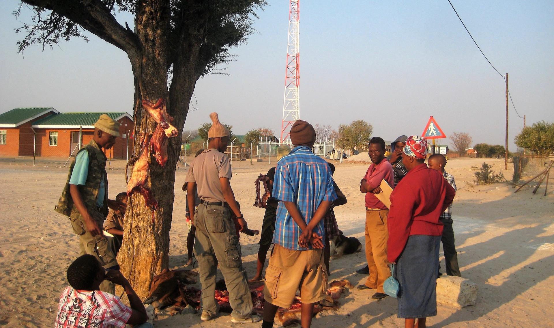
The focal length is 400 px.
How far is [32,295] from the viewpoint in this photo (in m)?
4.79

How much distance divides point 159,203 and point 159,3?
2316 mm

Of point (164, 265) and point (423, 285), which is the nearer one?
point (423, 285)

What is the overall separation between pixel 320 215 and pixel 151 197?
2.14 metres

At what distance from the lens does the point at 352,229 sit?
9836mm

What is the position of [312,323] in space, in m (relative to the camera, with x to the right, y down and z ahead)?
(0.38, 1.71, 4.34)

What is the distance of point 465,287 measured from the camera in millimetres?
4961

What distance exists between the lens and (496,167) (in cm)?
2938

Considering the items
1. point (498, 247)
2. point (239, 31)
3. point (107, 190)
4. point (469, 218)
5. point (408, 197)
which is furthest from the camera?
point (469, 218)

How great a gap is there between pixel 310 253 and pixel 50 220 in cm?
771

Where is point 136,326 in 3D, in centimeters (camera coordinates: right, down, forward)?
(-123, 142, 353)

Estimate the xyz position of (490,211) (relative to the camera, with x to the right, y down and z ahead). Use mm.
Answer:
(6832, 1513, 12969)

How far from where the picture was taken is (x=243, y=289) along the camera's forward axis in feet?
14.0

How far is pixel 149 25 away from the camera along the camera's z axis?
468 centimetres

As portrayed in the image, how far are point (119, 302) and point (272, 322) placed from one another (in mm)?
1348

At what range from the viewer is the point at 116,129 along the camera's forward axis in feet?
14.2

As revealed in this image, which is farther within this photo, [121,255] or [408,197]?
[121,255]

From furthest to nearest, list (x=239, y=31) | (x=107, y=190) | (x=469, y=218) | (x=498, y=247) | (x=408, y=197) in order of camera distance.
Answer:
1. (x=469, y=218)
2. (x=498, y=247)
3. (x=239, y=31)
4. (x=107, y=190)
5. (x=408, y=197)

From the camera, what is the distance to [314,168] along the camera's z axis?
3570mm

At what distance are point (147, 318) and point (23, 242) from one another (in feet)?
16.0

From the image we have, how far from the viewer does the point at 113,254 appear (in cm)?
431

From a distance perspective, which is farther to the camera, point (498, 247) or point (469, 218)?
point (469, 218)

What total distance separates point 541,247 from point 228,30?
7.53m
